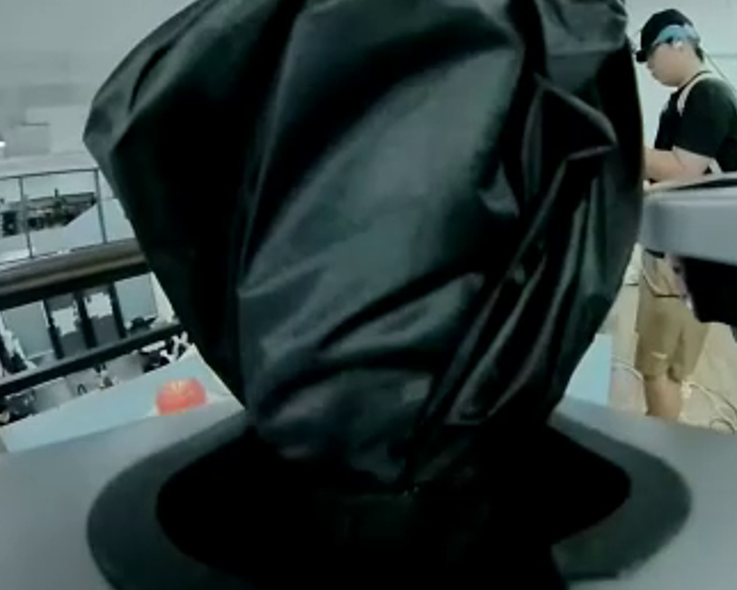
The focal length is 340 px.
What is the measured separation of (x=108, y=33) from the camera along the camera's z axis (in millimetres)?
3284

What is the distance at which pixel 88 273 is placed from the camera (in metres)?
0.694

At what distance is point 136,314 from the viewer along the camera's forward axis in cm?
783.9

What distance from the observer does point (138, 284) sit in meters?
7.900

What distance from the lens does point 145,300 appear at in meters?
7.963

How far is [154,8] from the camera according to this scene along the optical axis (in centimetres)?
306.8

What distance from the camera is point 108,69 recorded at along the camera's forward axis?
14.077ft
